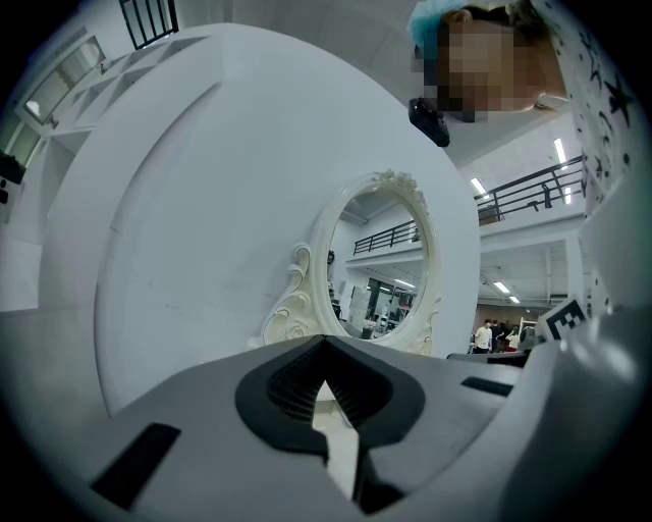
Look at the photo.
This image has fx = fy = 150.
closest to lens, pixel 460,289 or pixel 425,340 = Pixel 425,340.
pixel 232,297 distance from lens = 0.394 m.
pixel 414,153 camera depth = 0.672 m.
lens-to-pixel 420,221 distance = 0.595 m.
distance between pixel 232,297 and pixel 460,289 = 1.062 m.
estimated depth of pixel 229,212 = 0.406 m.
